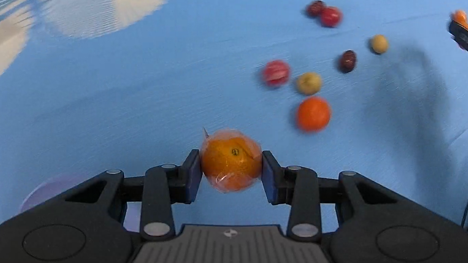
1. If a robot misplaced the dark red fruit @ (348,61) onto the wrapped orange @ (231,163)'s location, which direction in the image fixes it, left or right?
right
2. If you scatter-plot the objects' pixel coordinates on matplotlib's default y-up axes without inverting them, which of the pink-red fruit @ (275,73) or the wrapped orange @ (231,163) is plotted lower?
the pink-red fruit
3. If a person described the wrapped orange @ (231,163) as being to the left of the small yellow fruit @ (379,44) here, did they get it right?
yes
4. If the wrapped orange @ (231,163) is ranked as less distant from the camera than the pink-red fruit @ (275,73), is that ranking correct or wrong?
correct
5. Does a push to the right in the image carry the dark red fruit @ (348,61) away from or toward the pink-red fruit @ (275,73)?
away from
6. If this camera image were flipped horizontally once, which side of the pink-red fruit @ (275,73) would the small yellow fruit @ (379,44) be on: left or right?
left
